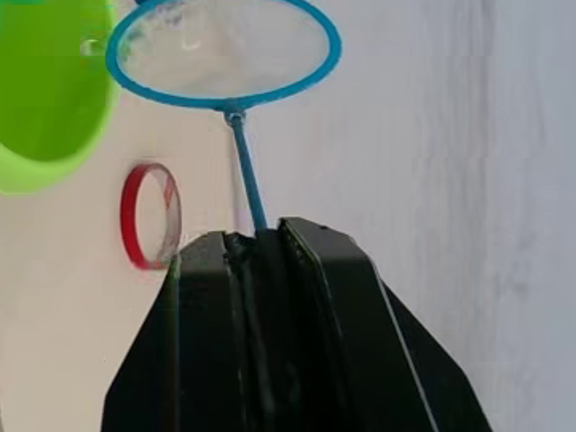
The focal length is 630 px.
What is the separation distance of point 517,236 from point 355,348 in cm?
63.3

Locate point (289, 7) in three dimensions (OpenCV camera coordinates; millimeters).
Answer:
(0, -74, 225)

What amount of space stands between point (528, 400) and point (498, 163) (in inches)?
10.14

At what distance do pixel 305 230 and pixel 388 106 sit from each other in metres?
0.59

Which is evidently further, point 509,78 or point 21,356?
point 509,78

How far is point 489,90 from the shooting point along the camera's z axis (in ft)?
2.07

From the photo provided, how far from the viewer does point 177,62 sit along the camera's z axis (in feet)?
0.67

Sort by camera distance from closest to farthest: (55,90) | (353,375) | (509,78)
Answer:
(353,375) < (55,90) < (509,78)

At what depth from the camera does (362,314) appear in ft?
0.22

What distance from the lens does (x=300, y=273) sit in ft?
0.25

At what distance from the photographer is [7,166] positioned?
18.2 centimetres

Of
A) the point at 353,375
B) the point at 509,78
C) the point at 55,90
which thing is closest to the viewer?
the point at 353,375

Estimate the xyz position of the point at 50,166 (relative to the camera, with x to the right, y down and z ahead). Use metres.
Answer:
(-0.079, -0.016, 0.201)

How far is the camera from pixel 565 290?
0.66m

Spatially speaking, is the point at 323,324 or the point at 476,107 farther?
the point at 476,107

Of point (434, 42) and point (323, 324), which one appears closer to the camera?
point (323, 324)

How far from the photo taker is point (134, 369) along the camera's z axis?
0.06m

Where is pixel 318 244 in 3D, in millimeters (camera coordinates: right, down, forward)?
(3, 4, 78)

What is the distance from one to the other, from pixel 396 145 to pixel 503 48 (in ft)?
0.43

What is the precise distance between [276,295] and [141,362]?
1.9cm

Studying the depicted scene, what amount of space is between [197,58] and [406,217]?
500 millimetres

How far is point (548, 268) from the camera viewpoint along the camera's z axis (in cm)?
65.8

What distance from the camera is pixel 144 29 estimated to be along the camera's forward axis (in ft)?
0.69
